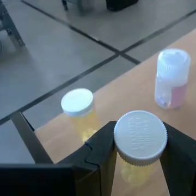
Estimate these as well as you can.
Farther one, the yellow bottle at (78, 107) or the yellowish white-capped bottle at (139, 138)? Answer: yellow bottle
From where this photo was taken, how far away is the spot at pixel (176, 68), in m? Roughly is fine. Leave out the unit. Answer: 0.16
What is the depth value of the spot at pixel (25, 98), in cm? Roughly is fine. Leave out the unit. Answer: 184
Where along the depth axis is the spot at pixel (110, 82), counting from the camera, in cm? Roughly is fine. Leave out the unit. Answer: 25
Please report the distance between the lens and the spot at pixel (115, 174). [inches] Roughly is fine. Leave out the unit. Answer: 6
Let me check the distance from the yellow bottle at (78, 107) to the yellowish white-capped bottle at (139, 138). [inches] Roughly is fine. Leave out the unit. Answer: 3
